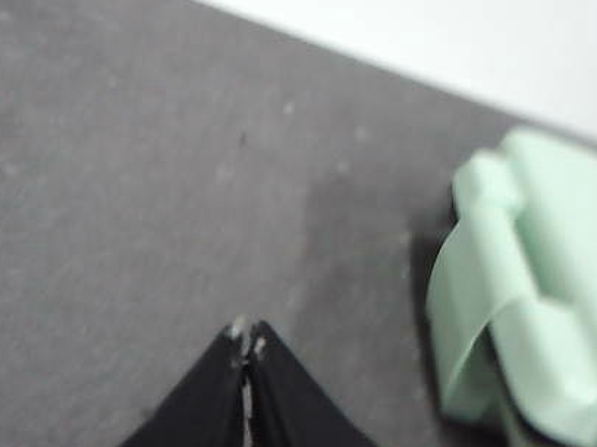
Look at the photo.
Pixel (500,91) has a depth from the camera of 73.1 cm.
Comparing how far pixel (288,358) and pixel (43,393) are from the camera, the farther is pixel (43,393).
Between pixel (412,285) and pixel (464,372), the greater distance from the camera belongs to pixel (412,285).
